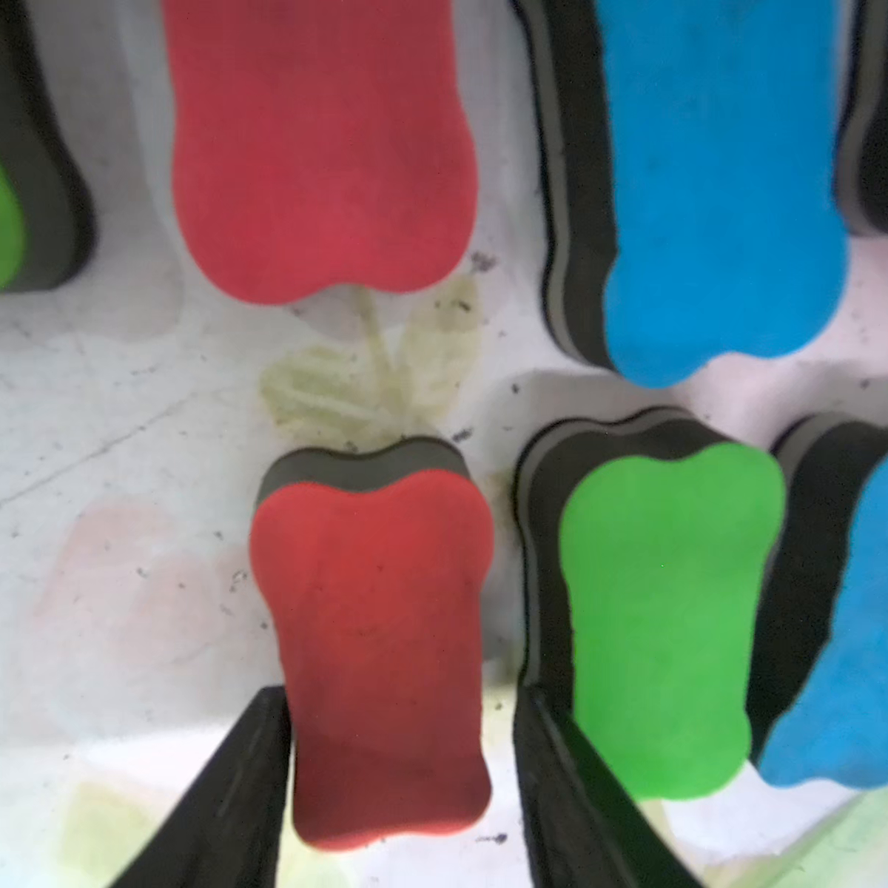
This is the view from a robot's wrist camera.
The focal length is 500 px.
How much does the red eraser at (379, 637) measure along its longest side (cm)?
Maybe 6.9 cm.
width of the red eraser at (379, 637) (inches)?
Probably around 1.3 in.
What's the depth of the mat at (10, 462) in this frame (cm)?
About 8.6 cm from the camera.
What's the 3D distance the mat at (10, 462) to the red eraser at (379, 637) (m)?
Looks like 0.070 m.
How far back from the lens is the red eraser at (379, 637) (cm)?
8.3 cm, roughly.
